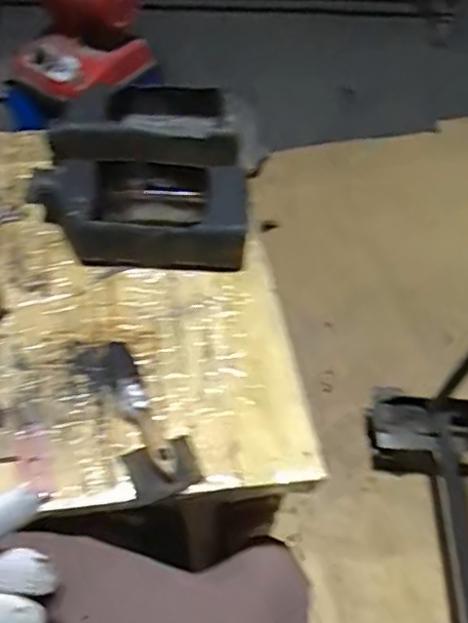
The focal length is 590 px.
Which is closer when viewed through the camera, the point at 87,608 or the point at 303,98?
the point at 87,608

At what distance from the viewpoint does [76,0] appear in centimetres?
92.5

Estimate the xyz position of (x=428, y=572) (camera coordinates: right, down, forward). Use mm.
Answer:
(305, 411, 936)

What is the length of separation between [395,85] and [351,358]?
1199 millimetres

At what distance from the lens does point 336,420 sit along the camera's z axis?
1.096 meters

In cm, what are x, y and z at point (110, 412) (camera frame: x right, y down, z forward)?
(-11.0, 8.9, 51.2)

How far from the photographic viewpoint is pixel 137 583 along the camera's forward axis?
47.3 centimetres

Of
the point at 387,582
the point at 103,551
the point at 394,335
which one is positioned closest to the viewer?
the point at 103,551

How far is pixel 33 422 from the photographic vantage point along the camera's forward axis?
0.503m

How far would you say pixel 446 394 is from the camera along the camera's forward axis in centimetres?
96.5

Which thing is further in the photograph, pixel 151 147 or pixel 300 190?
pixel 300 190

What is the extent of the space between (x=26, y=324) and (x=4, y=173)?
8.46 inches

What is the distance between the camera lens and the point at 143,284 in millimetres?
608

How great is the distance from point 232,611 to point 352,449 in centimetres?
61.9

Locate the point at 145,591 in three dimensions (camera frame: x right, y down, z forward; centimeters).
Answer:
(-7.2, 22.8, 46.9)

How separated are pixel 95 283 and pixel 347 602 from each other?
65.5 cm

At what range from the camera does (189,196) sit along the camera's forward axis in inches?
26.13

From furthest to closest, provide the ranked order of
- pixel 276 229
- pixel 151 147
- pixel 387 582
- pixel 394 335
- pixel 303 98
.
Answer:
pixel 303 98
pixel 276 229
pixel 394 335
pixel 387 582
pixel 151 147

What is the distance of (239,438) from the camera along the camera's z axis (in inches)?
20.04

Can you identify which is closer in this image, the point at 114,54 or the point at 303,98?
the point at 114,54

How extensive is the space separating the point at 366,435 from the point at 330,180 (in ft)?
2.151

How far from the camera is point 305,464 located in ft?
1.654

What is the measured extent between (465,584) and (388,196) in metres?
0.839
